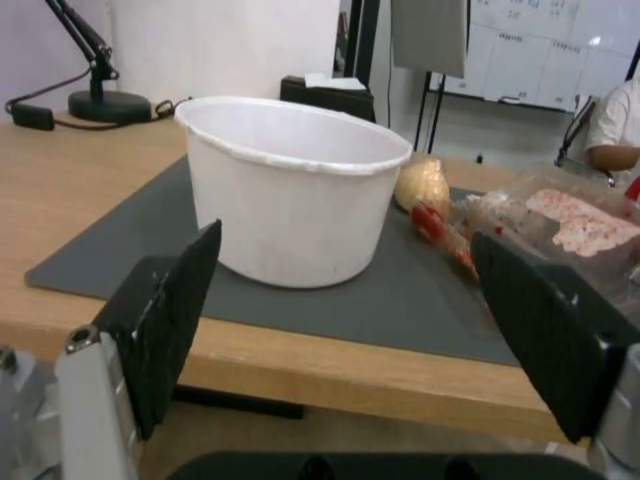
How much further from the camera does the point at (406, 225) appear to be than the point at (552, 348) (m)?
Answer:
0.328 m
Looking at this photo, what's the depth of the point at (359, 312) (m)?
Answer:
0.267 m
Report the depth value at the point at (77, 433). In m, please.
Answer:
0.060 m
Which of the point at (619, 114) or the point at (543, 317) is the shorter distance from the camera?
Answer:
The point at (543, 317)
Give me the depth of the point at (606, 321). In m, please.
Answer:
0.078 m
